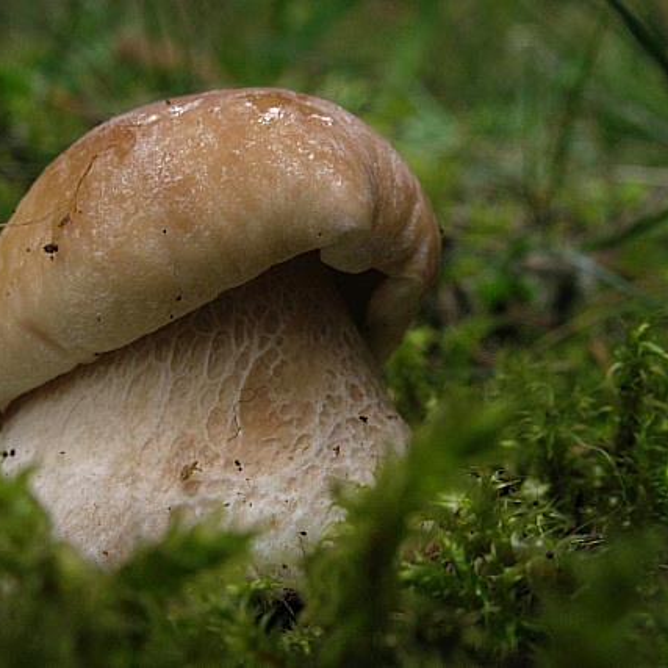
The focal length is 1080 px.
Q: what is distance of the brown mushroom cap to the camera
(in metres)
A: 0.164
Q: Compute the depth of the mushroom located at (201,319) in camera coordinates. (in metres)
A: 0.187
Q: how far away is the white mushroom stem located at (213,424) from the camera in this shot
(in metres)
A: 0.179
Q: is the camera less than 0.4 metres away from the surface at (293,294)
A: yes
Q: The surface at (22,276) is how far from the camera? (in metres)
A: 0.174
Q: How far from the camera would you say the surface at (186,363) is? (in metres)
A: 0.184
